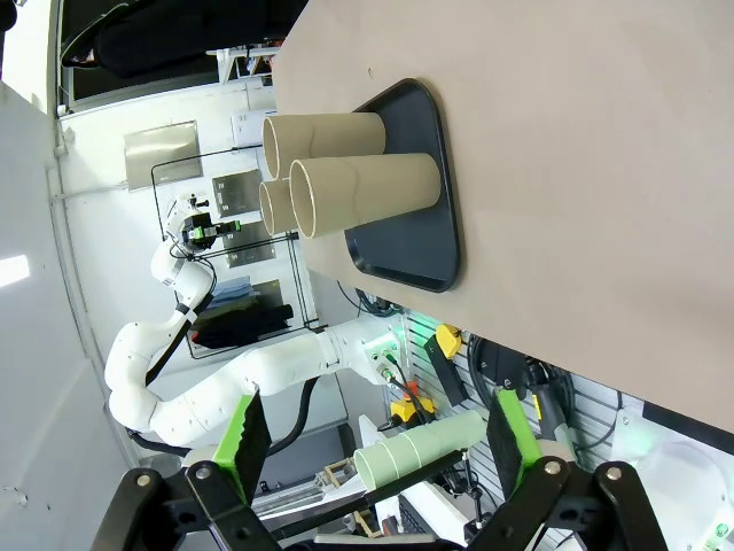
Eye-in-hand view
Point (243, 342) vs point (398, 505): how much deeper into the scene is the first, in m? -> 2.89
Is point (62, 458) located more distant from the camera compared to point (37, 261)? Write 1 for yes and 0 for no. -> 0
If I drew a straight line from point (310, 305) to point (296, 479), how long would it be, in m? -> 2.27
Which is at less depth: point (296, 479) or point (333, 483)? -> point (333, 483)
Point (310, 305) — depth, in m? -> 4.37
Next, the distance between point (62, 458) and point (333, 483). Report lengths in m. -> 2.13
